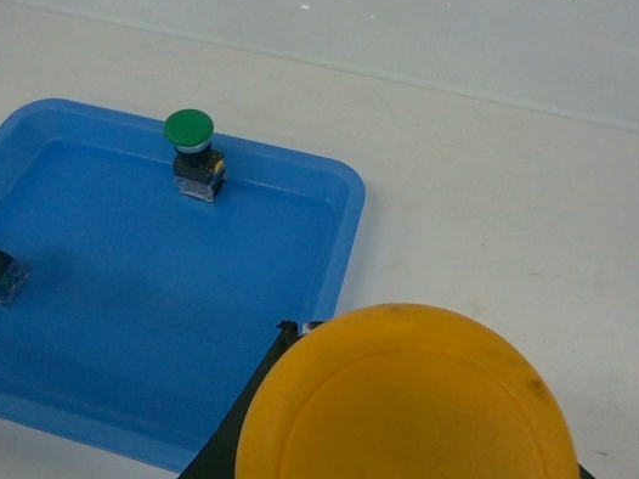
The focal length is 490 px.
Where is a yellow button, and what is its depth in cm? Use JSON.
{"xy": [406, 415], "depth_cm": 6.6}
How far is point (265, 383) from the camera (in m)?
0.073
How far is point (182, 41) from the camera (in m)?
0.553
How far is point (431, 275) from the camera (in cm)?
39.5
